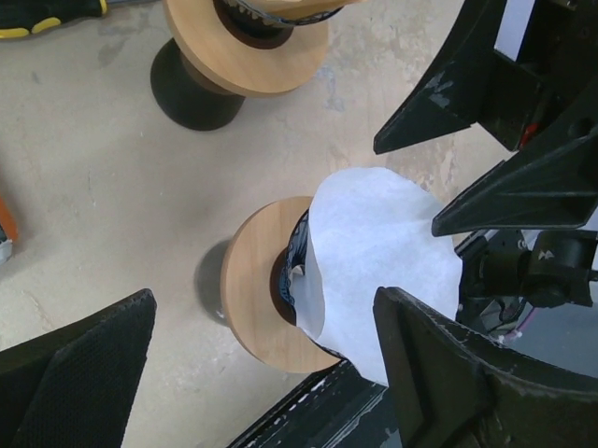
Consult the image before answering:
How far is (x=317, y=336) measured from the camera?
180 millimetres

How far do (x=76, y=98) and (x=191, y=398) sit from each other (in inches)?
11.22

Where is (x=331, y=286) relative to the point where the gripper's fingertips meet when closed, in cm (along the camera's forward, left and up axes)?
(3.5, -2.5, -0.3)

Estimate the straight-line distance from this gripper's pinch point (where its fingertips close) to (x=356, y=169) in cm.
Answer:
8.9

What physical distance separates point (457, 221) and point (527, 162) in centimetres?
4.3

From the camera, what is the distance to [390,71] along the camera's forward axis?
1.733ft

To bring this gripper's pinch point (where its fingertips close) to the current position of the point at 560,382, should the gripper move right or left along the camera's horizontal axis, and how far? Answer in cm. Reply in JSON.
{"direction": "right", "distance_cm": 5.3}

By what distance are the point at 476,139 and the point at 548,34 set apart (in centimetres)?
41.4

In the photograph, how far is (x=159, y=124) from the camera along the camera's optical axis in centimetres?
37.3

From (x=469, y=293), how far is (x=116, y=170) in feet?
1.500

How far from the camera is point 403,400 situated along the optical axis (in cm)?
11.7

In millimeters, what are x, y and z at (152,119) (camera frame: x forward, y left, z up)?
(370, 136, 97)

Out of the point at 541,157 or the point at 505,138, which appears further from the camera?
the point at 505,138

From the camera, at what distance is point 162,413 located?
0.352m

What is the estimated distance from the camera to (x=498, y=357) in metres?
0.083

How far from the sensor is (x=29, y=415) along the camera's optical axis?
7.1 centimetres

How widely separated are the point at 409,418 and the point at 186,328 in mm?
294

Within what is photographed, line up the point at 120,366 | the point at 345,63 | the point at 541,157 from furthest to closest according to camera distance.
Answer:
the point at 345,63, the point at 541,157, the point at 120,366

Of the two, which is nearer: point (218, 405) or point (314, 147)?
point (218, 405)

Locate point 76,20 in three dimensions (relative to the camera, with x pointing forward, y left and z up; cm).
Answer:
(34.5, 19.5, 17.8)

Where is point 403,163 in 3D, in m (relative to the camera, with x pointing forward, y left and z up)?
(0.524, -0.135, 0.078)

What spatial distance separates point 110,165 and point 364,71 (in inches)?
12.81

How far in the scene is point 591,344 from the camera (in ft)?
2.307

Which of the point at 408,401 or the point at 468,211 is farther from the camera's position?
the point at 468,211

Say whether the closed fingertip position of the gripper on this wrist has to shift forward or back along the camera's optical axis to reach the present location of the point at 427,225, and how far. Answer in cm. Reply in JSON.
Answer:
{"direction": "forward", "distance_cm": 6.7}

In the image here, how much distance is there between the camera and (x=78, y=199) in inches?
13.14

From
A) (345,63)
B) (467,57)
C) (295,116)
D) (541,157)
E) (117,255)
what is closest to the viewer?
(541,157)
